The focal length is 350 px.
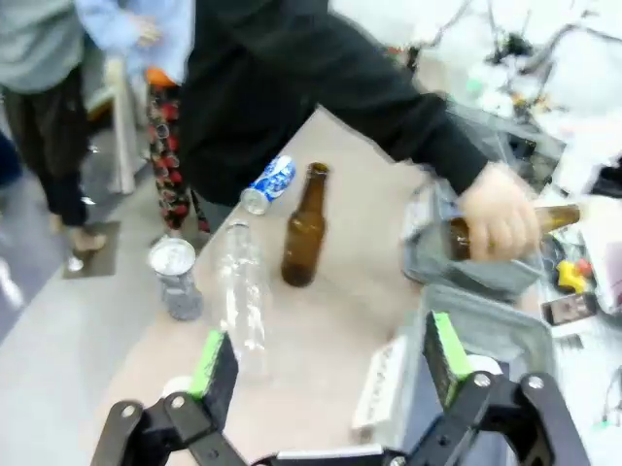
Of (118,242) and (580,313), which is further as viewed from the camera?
(118,242)

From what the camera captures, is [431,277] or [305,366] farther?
[431,277]

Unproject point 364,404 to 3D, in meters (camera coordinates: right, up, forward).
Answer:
(0.062, -0.197, 0.386)

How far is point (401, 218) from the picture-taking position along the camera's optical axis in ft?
2.18

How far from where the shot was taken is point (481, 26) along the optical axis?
7.984 feet

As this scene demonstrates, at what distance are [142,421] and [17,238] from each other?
83.61 inches

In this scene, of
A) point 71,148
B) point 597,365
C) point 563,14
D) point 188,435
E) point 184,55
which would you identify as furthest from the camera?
point 563,14

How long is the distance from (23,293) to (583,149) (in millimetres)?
2248

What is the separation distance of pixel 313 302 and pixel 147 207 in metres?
1.64

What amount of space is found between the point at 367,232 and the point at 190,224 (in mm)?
1327

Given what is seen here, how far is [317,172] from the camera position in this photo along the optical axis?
39.4cm

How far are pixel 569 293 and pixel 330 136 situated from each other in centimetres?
77.7

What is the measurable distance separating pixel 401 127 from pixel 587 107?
3.62 m

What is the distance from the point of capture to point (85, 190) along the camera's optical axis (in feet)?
6.01

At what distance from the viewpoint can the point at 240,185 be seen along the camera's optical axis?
0.82 metres

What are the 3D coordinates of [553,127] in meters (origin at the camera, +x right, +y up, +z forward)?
(1.488, 0.692, 1.748)

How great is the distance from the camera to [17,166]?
177.8cm

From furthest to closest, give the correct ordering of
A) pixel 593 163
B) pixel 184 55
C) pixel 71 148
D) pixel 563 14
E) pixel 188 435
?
pixel 563 14 > pixel 71 148 > pixel 184 55 > pixel 593 163 > pixel 188 435

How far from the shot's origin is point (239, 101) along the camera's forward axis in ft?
2.19

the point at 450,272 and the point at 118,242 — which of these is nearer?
the point at 450,272

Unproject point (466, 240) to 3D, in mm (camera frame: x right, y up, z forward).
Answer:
(156, -1, 334)

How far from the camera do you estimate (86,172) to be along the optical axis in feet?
6.40

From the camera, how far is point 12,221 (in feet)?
5.05
